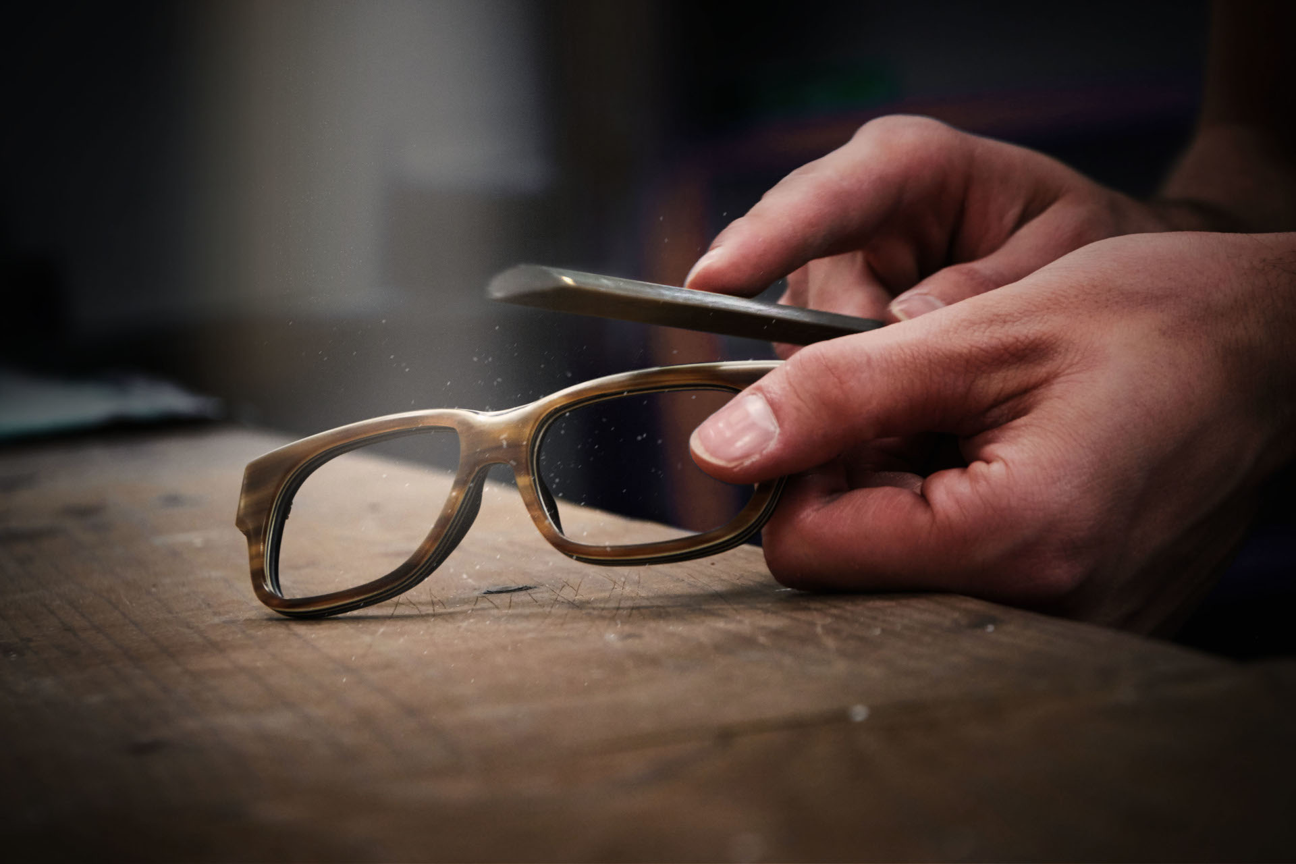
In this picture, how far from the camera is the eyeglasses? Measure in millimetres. 261
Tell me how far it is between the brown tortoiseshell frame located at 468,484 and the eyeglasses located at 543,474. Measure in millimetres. 17
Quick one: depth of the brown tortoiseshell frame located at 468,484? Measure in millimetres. 259
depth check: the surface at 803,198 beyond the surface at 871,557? Yes.
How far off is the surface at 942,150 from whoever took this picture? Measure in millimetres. 334
